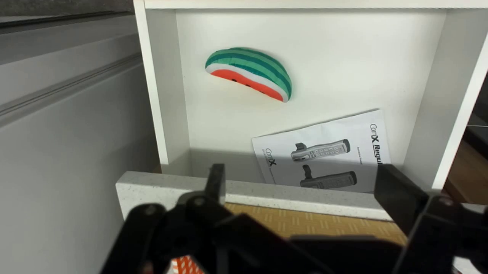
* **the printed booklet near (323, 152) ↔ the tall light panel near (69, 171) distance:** 15.3 inches
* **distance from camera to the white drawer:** 15.6 inches
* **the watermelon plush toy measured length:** 5.0 inches
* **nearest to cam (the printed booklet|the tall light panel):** The tall light panel
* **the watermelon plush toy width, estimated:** 2.1 inches
